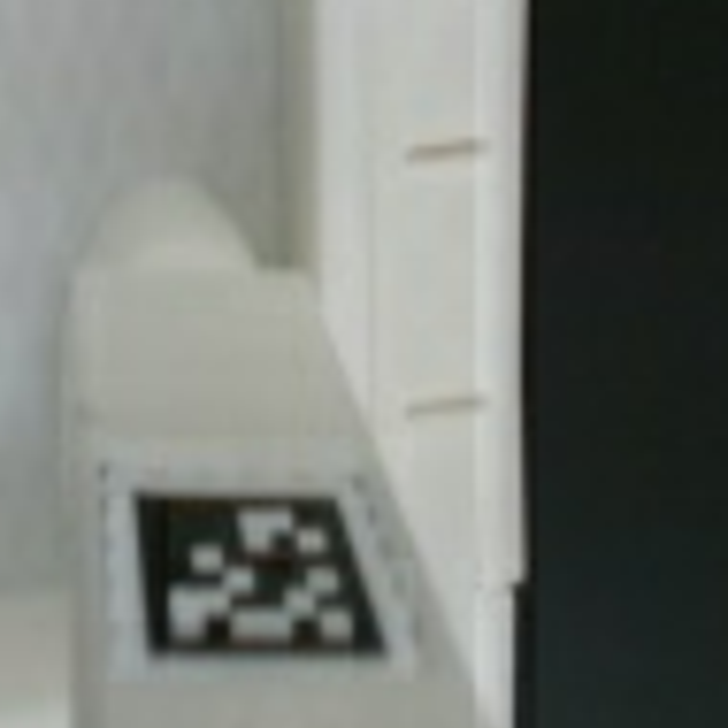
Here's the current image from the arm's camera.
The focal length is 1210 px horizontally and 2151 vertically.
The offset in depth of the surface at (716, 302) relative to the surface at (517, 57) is forty-one millimetres.
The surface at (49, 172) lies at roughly one hundred seventy-eight millimetres from the camera.
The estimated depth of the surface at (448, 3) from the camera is one hundred sixty-five millimetres.
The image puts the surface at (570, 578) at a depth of two hundred eleven millimetres.
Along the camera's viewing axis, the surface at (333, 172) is one hundred sixty-four millimetres out.
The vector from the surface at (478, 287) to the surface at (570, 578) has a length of fifty millimetres.
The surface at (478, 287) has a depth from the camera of one hundred seventy-three millimetres.
